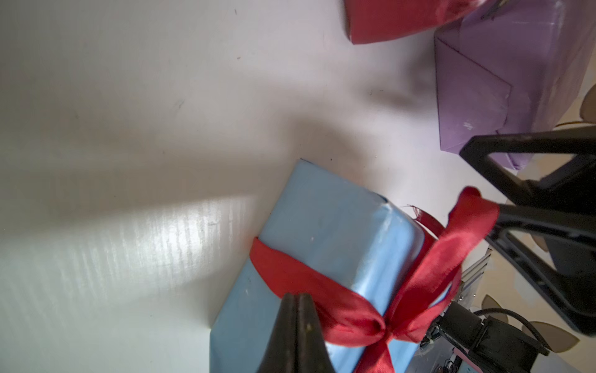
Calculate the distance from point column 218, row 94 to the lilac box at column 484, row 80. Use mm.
217 millimetres
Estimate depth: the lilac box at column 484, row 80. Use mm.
178 millimetres
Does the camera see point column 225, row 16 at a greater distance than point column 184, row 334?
no
